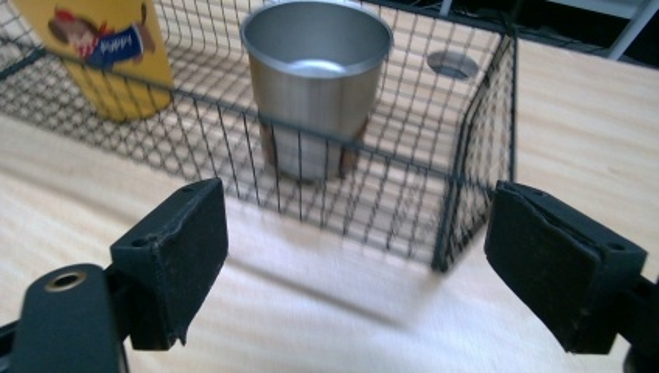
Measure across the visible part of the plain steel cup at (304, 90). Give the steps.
Physical span ≈ 7.0 cm
Edge pixels: (255, 100), (379, 75)
Span in the image = √((379 - 255)² + (100 - 75)²) = 126 px
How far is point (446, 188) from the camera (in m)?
0.223
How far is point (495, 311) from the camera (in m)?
0.176
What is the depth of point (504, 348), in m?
0.165
